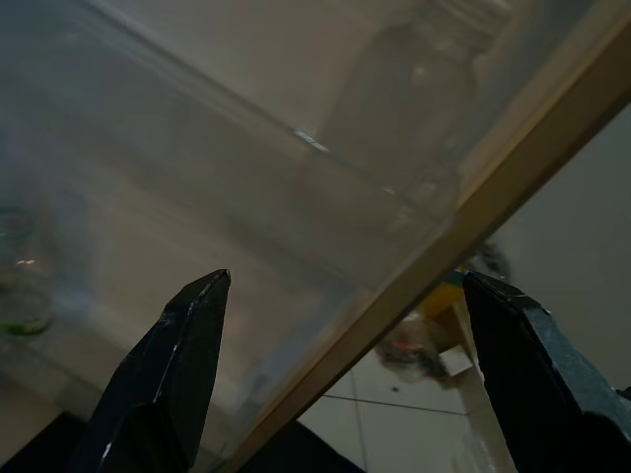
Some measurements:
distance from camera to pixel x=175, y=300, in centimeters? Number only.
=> 8.8
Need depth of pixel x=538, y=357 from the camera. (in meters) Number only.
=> 0.074
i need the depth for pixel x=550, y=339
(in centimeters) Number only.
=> 7.6
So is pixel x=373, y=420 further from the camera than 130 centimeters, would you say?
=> nope
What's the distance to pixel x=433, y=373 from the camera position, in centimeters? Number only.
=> 98.4
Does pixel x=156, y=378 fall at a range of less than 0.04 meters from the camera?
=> nope
